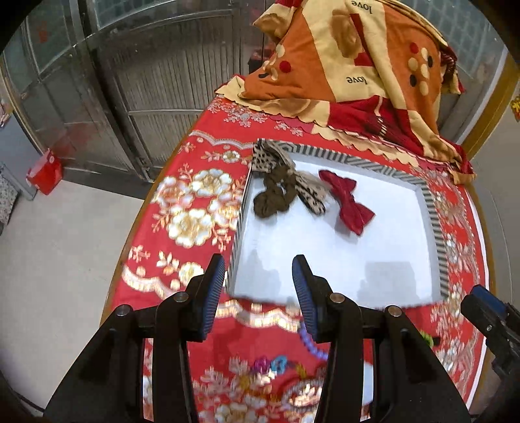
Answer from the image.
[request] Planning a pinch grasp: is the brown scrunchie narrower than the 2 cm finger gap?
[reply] No
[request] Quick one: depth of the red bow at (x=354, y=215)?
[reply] I'd estimate 24.7 cm.
